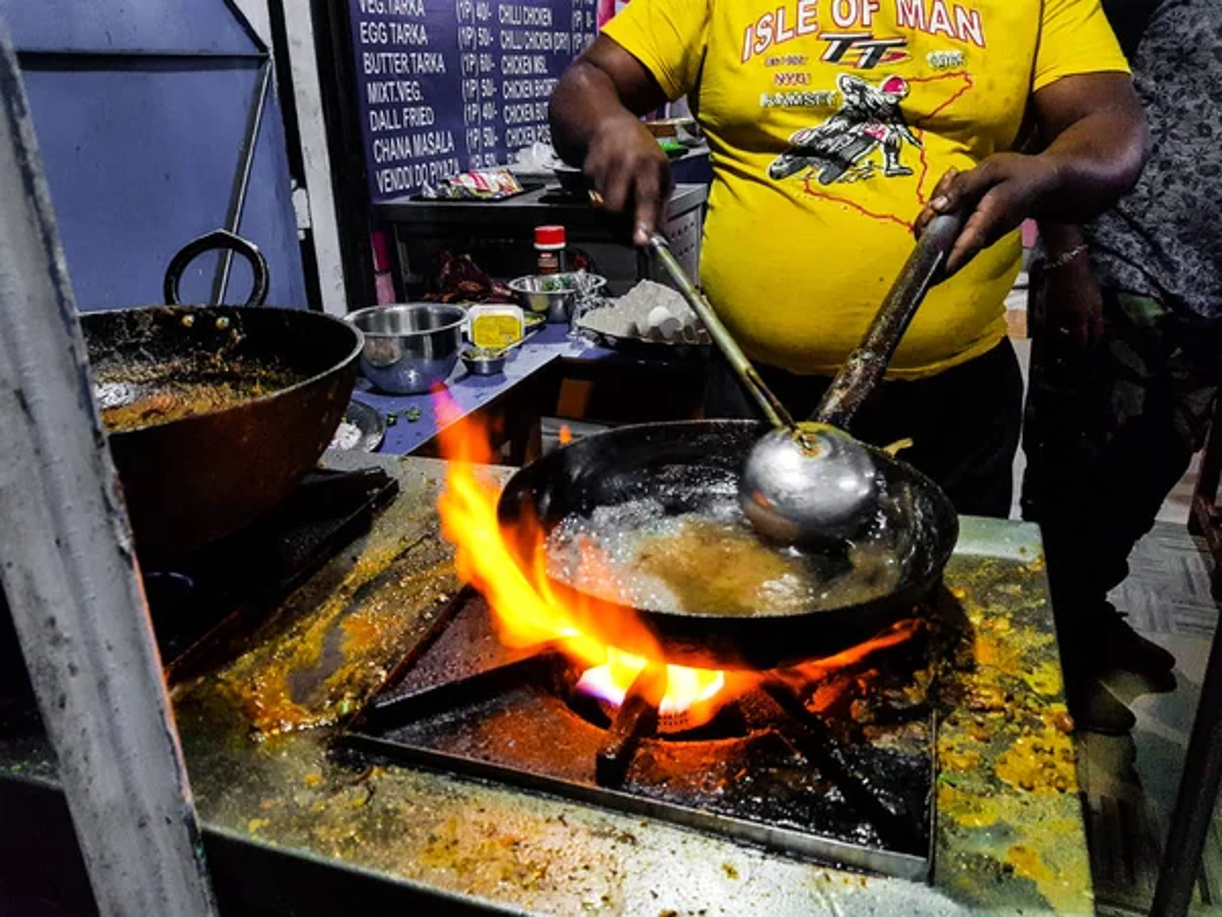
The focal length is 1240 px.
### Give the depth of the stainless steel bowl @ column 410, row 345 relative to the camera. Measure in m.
It's about 1.628 metres away.

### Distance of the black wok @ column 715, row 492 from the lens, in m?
Roughly 0.995 metres.

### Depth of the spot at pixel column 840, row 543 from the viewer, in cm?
It's about 89.8 centimetres away.

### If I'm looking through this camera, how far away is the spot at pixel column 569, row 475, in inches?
The spot at pixel column 569, row 475 sits about 38.2 inches away.

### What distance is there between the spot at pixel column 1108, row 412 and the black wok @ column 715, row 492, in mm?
About 1015 millimetres apart.

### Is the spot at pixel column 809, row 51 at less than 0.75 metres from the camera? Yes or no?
No

